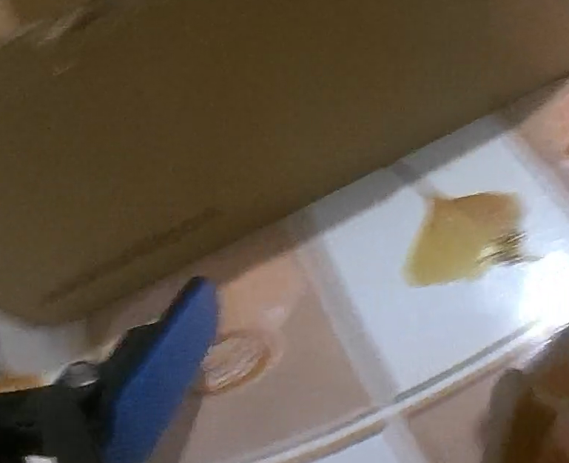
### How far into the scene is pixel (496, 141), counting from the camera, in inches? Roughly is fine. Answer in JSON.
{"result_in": 7}

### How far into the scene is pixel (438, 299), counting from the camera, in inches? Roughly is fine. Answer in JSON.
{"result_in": 6}

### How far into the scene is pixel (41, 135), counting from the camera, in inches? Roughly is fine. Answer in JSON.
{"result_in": 4}

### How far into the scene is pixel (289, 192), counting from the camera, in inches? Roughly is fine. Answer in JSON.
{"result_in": 6}

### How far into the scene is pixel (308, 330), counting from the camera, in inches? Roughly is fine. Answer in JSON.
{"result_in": 6}

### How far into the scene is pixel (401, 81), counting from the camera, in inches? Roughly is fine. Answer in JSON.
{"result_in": 6}

